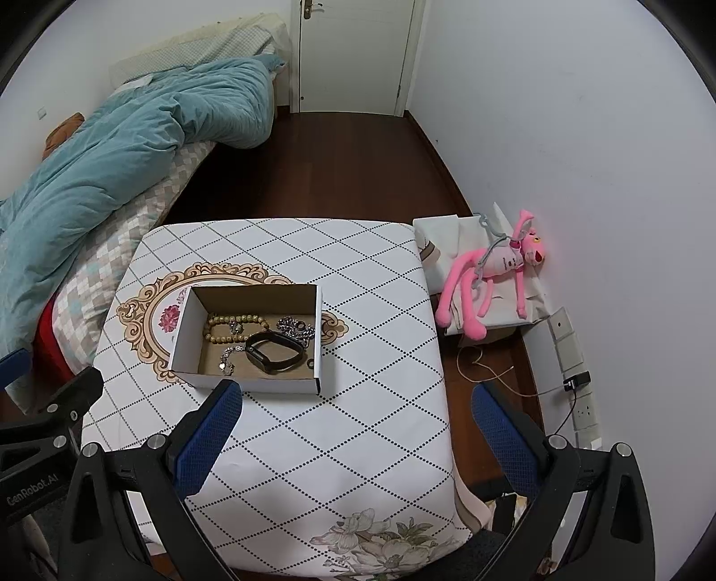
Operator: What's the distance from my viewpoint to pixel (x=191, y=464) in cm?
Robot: 6.3
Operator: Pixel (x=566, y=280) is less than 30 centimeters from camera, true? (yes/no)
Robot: No
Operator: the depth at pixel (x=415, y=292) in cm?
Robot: 42.9
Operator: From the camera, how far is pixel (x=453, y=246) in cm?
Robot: 83.6
